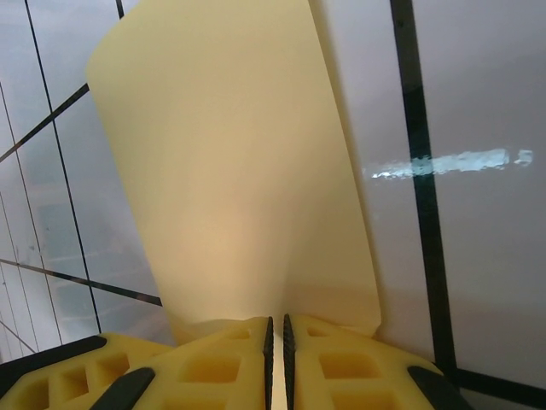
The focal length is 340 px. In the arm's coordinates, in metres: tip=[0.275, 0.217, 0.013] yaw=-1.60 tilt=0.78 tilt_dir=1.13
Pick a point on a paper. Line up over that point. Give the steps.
Paper: pixel (230, 171)
Going straight down, the gripper lands at: (287, 328)
Error right in the image ≈ -0.020 m
Error up in the image ≈ 0.044 m
Image right, in the arm's axes = (cos(yaw), sin(yaw)) = (cos(-1.60), sin(-1.60)) = (-0.029, -1.000)
Image up, in the arm's axes = (-sin(yaw), cos(yaw)) = (1.000, -0.029)
Move = error right × image right + error up × image up = -0.020 × (-0.029, -1.000) + 0.044 × (1.000, -0.029) = (0.045, 0.019) m
Goal = tip + move = (0.275, 0.217) + (0.045, 0.019) = (0.320, 0.236) m
Distance to move = √(0.045² + 0.019²) = 0.049 m
Lined up already (within 0.02 m)? 0.049 ≥ 0.02, so no
